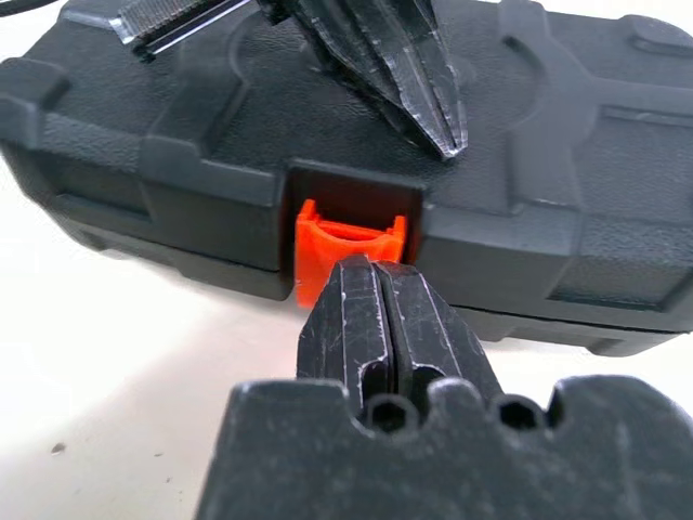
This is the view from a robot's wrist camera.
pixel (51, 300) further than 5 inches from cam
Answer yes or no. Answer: Yes.
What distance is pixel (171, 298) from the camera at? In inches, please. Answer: 6.0 inches.
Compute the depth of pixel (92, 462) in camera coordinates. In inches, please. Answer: 4.8 inches.
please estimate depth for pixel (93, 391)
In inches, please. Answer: 5.3 inches.
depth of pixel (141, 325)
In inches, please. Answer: 5.8 inches.
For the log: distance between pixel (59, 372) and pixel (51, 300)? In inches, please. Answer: 1.1 inches.
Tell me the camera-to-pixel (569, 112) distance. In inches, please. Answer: 4.9 inches.
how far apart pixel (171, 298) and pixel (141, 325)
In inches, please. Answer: 0.5 inches.
